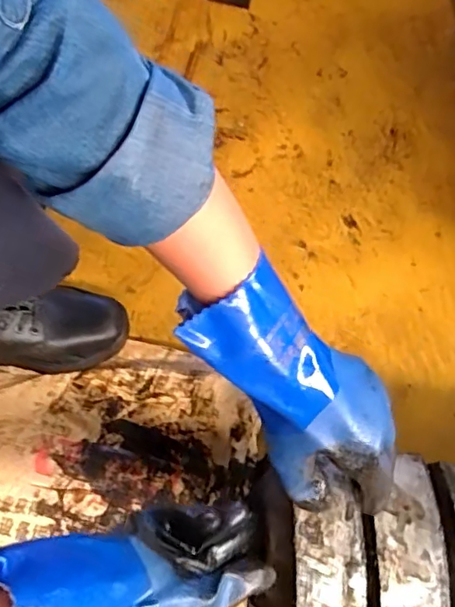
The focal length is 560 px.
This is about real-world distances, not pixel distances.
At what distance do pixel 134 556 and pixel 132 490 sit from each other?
0.720ft

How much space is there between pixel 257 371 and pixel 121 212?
138 millimetres

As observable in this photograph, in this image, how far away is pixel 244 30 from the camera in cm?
90.4

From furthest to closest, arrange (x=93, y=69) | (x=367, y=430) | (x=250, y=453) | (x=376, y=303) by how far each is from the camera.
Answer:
(x=376, y=303) → (x=250, y=453) → (x=367, y=430) → (x=93, y=69)

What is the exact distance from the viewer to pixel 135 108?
0.932 ft

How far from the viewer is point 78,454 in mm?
631

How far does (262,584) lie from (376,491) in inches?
4.34

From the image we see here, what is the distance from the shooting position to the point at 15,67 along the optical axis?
0.790 ft

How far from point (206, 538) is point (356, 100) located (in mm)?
659

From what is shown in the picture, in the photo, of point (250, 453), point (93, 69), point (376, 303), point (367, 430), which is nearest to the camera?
point (93, 69)

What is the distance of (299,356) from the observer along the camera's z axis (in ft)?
1.231

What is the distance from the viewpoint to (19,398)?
639 mm

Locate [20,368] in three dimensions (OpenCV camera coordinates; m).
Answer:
(-0.252, 0.077, 0.668)

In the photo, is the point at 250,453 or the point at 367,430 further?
the point at 250,453

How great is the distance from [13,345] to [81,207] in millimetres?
369

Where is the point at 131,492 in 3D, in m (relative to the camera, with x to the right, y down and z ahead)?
(-0.108, 0.208, 0.623)

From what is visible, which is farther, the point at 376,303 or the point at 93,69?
the point at 376,303

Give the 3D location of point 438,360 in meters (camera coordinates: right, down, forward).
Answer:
(0.259, 0.069, 0.717)

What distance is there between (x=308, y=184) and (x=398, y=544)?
488 mm

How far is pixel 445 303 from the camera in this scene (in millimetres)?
746

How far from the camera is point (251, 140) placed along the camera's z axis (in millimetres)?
818

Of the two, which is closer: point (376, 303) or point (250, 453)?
point (250, 453)

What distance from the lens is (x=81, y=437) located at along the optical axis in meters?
0.643
